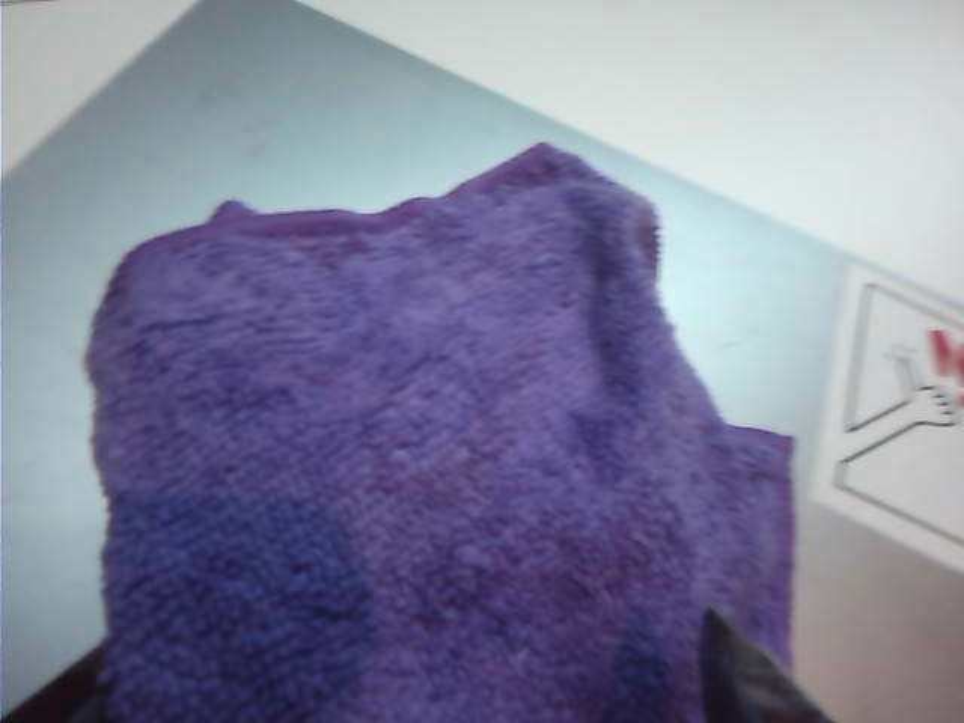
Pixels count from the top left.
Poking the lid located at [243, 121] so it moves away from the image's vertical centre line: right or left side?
right

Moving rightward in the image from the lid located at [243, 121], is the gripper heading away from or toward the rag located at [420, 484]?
toward

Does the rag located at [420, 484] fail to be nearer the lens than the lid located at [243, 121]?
no

